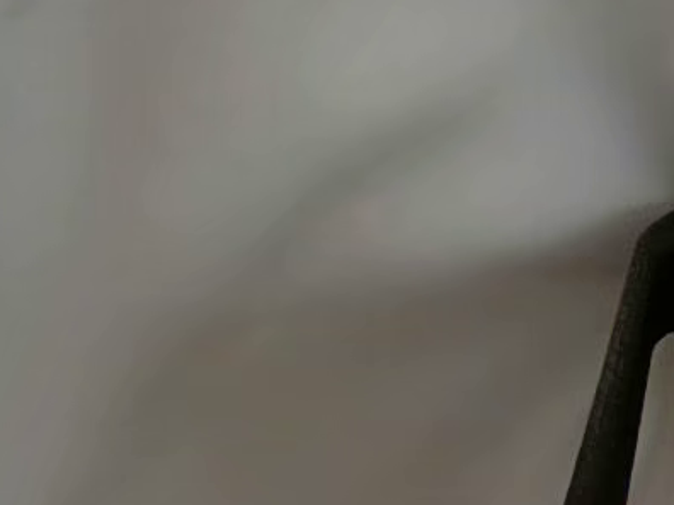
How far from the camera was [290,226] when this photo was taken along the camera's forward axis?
14.5 centimetres

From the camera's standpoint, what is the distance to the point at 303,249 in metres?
0.146

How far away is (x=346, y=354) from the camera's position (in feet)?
0.496

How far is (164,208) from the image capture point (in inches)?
5.74

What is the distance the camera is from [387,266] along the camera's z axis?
14.5cm
